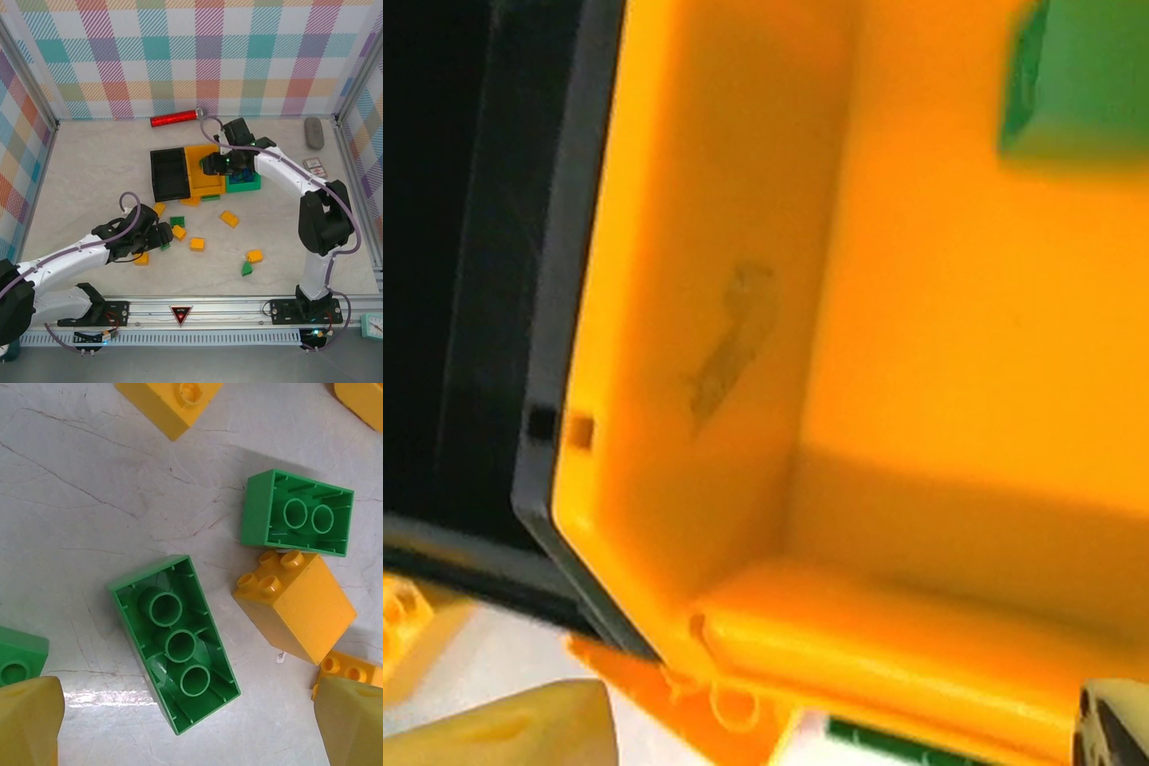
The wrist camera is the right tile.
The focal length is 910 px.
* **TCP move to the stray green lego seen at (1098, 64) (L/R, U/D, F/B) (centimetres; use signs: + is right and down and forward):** (5.1, -5.1, 11.8)
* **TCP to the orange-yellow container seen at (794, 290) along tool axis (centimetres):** 13.4
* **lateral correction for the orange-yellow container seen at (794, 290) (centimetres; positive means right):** -1.0
